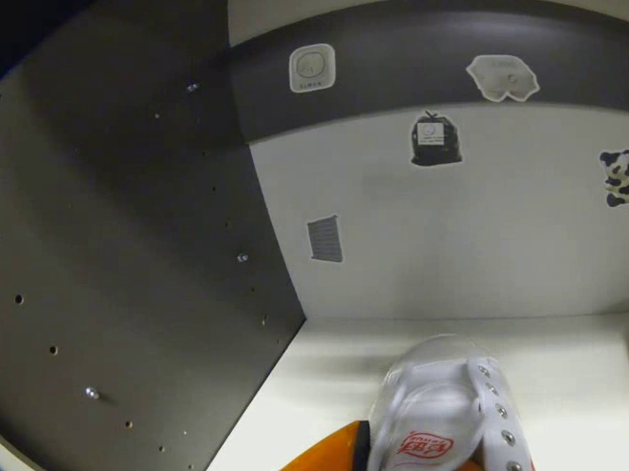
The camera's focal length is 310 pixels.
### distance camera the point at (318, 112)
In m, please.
The point at (318, 112) sits about 0.215 m away.

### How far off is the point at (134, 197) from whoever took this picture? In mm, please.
It's about 154 mm away.

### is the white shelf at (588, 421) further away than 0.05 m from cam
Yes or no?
Yes

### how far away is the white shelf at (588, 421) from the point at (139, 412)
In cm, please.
My estimate is 27.4 cm.

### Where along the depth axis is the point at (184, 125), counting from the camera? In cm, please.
Looks like 18.8 cm.

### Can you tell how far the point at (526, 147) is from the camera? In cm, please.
It's about 16.4 cm away.

